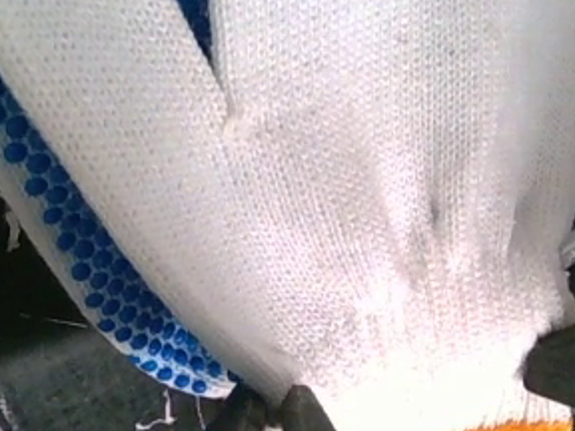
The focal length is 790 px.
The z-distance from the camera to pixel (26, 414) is 15 cm.
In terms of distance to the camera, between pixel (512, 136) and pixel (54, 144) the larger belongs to pixel (512, 136).
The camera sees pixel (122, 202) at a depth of 12 cm.
